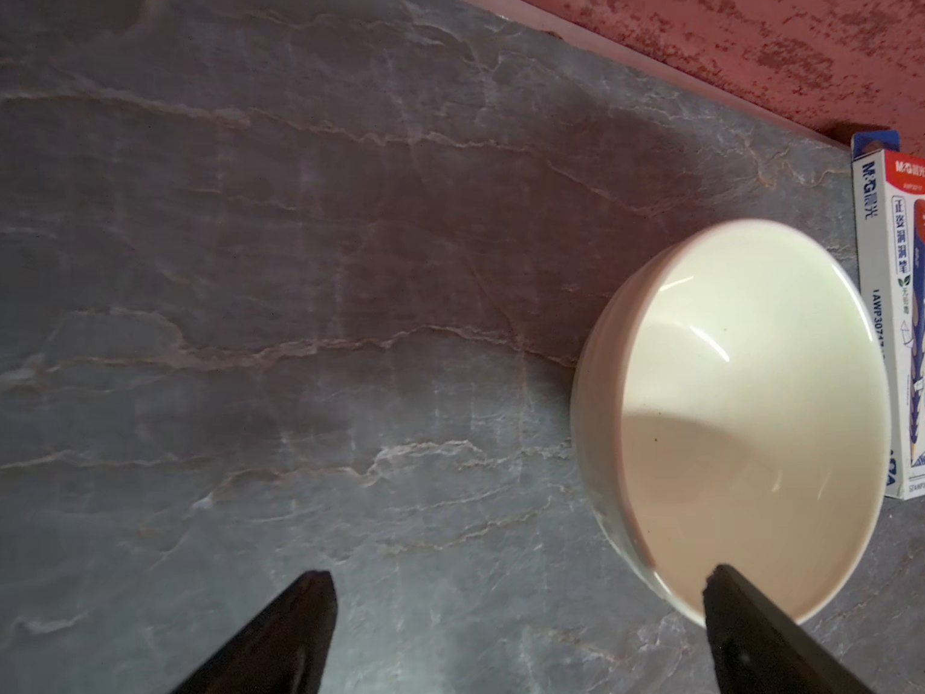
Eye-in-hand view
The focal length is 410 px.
The cream bowl seen at [751, 410] is positioned to the gripper's right.
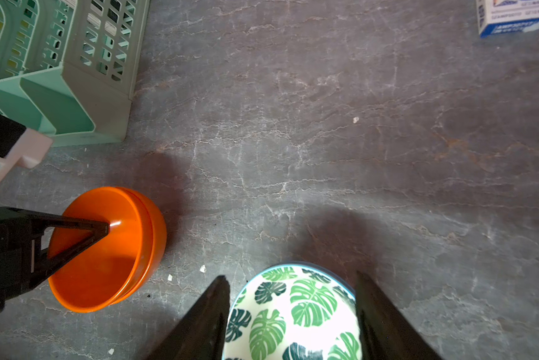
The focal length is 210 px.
The leaf bowls seen at [300, 313] is positioned to the gripper's right.
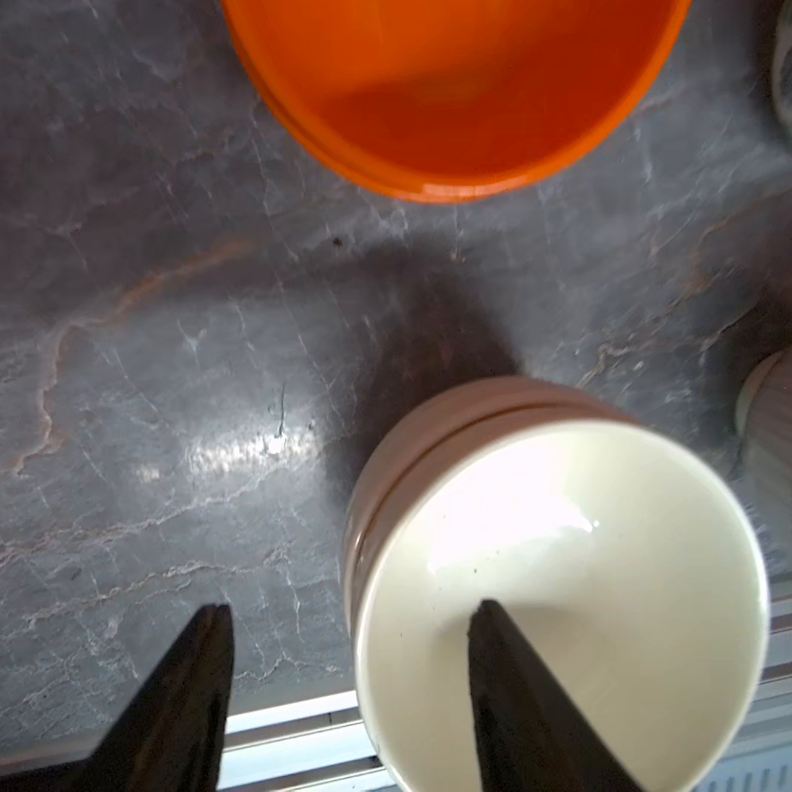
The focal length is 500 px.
The orange bowl seen at [452, 39] is positioned to the gripper's right.
